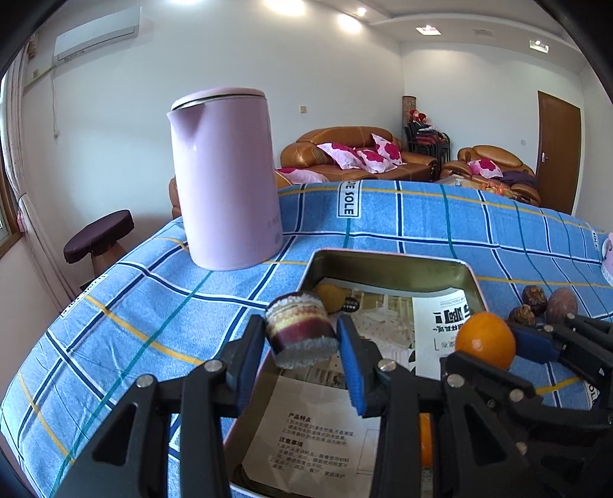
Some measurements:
Please estimate how far pixel (442, 277) lies from pixel (343, 133).
(A) 5.64 m
(B) 2.69 m
-> B
Pixel (343, 133) — depth?
(A) 4.40 m
(B) 0.71 m
(C) 1.30 m
(D) 2.39 m
-> D
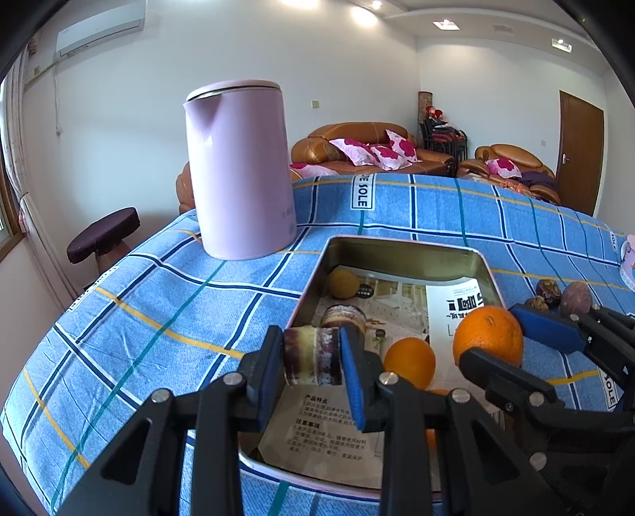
Please estimate how far pixel (439, 142) lies from pixel (347, 301).
(A) 5.82 m
(B) 3.89 m
-> B
Pixel (337, 480) — depth?
(A) 0.10 m
(B) 0.19 m
-> A
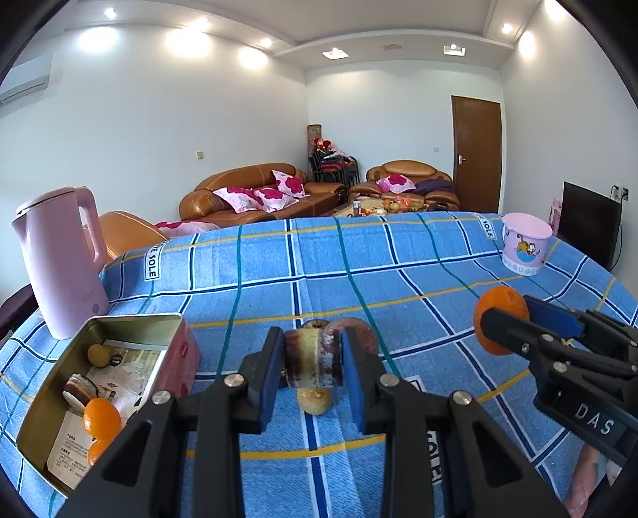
Please estimate how far pixel (312, 223) lies from pixel (430, 93).
(A) 4.25 m
(B) 2.23 m
-> A
Pixel (315, 192) — depth?
(A) 13.68 m
(B) 5.16 m
(C) 3.17 m
(D) 8.40 m
-> C
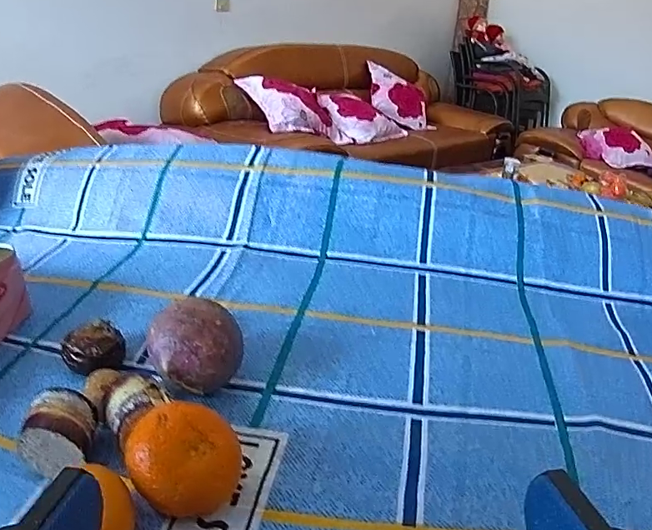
Please estimate how far pixel (9, 417) lies from pixel (186, 55).
(A) 0.79 m
(B) 1.44 m
(C) 2.62 m
-> C
Pixel (186, 55) — depth?
(A) 1.19 m
(B) 2.48 m
-> B
